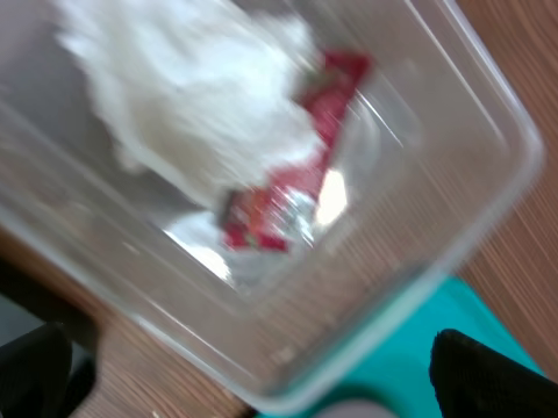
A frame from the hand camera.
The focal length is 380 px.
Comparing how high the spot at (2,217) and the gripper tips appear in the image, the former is higher.
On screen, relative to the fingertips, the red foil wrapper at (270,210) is higher.
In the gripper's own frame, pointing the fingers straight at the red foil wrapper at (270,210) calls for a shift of 12 millimeters to the right and 36 millimeters down.
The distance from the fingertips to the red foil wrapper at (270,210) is 153 millimeters.
